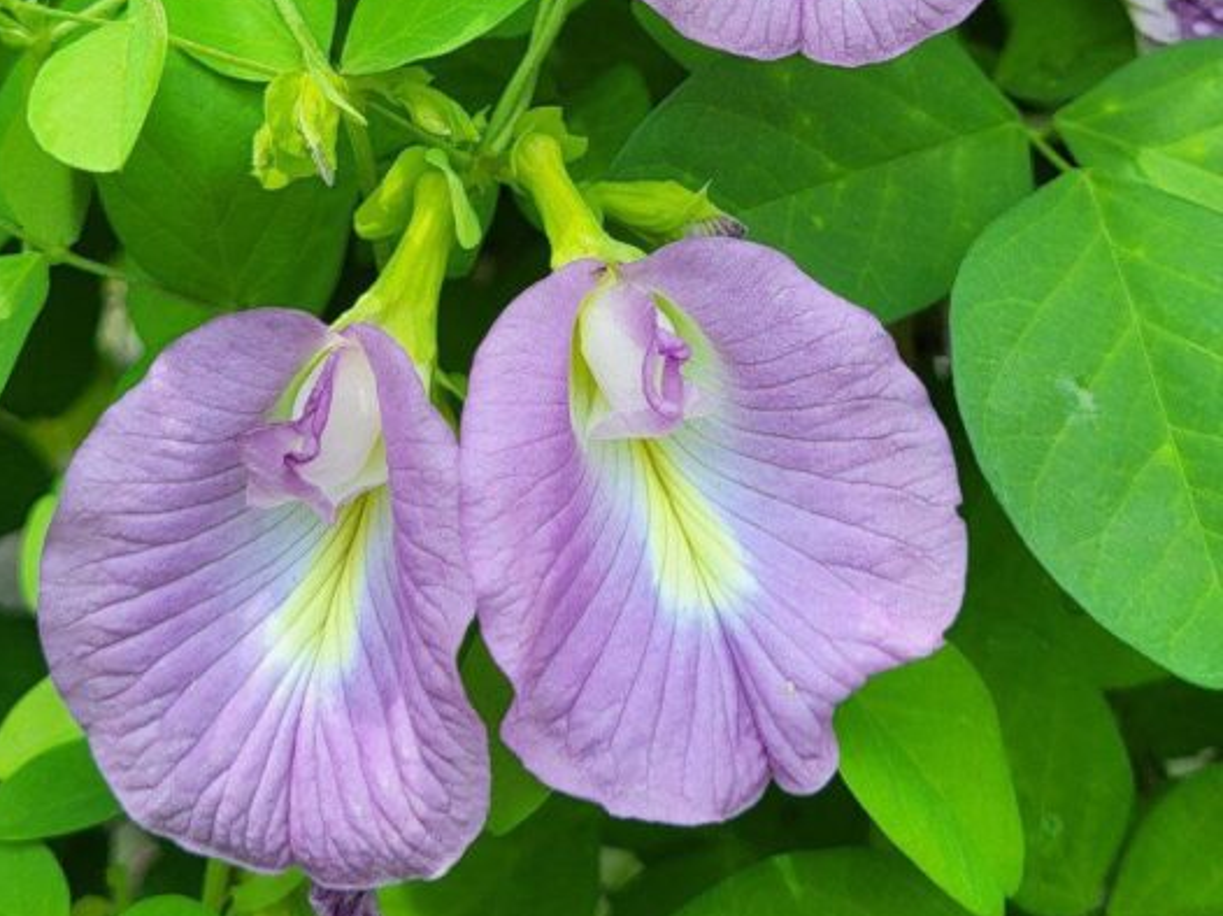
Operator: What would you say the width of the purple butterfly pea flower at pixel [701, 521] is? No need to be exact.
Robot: 4 cm
